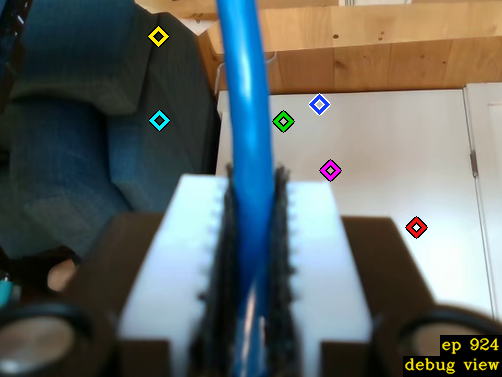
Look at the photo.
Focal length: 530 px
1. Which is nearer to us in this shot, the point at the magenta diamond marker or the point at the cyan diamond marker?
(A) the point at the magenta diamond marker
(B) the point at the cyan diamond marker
B
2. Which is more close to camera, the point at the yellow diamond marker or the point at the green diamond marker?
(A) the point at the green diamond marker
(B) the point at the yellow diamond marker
B
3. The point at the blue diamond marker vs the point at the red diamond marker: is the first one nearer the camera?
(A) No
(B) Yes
A
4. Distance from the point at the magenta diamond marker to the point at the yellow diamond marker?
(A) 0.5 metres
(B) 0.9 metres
B
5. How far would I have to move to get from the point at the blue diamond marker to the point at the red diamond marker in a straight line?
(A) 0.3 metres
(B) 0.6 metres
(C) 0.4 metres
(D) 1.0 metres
B
